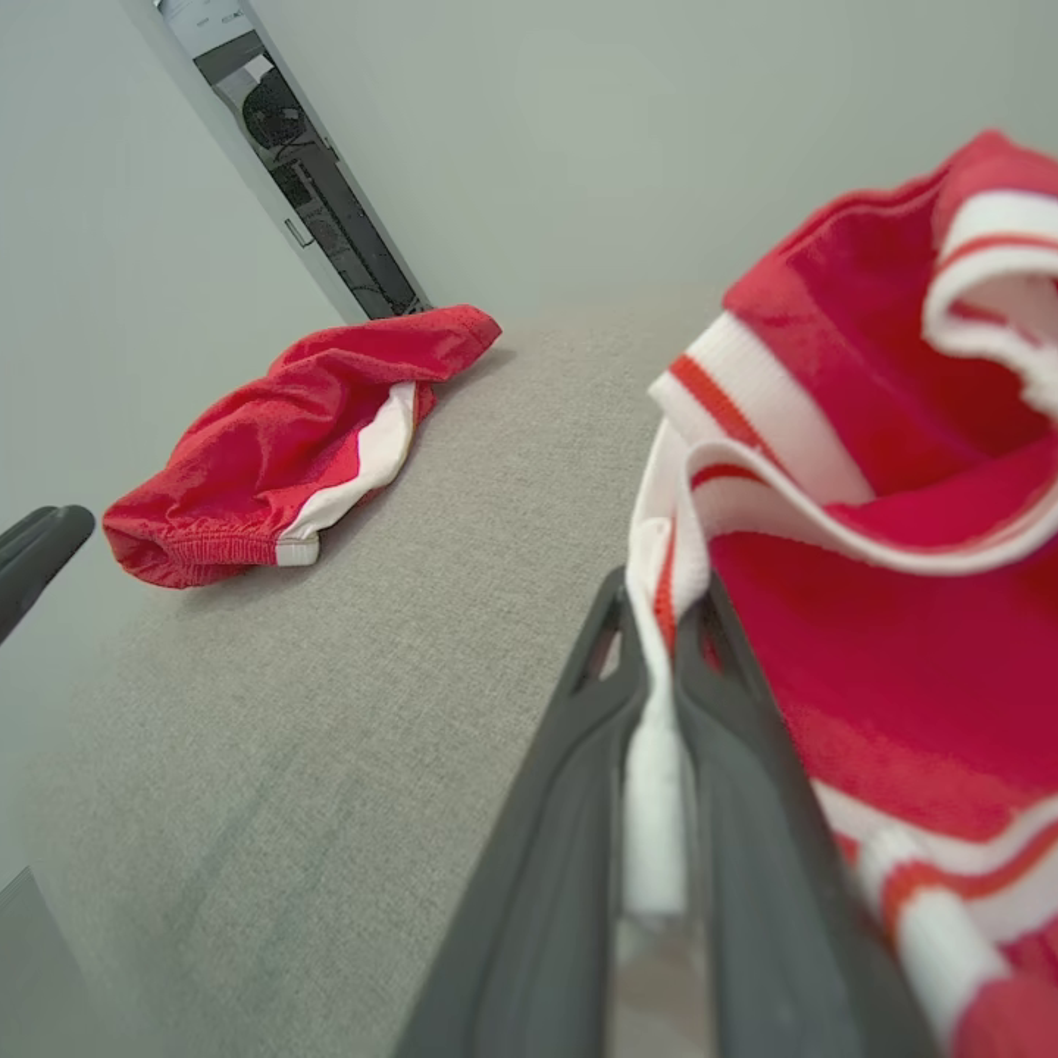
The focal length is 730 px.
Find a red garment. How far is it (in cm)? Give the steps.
Pixel: (297, 445)
Opposite edges: (160, 585), (436, 310)
Size in the image = √((436 − 160)² + (585 − 310)²) = 390 px
Physical size ≈ 24.2 cm
Depth = focal length × physical size / size in the image = 730 × 24.2 / 390 = 45.3 cm
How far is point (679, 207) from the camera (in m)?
0.78
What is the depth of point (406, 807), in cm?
26.2
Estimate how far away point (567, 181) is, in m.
0.84
